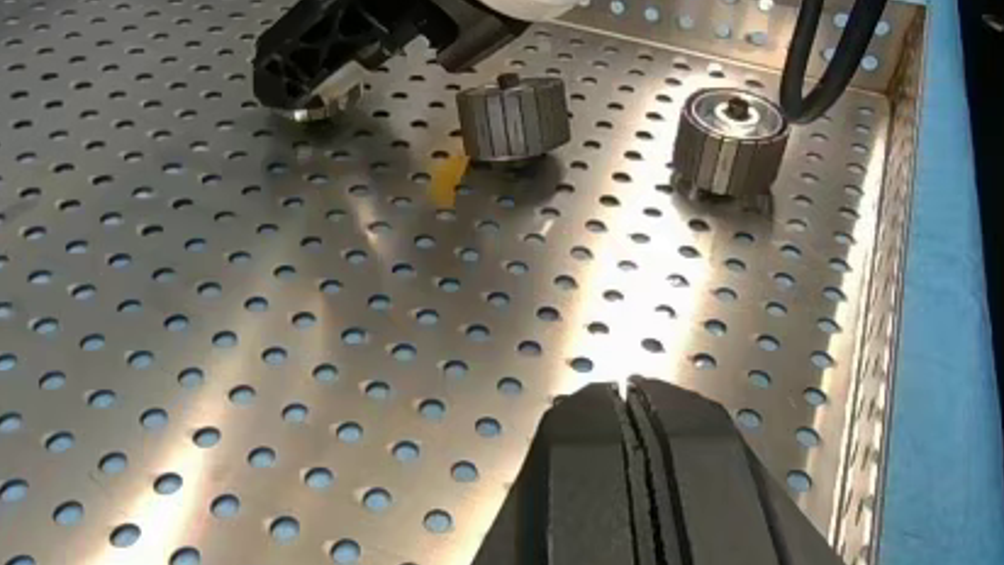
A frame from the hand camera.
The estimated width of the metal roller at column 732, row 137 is 1.3 inches.
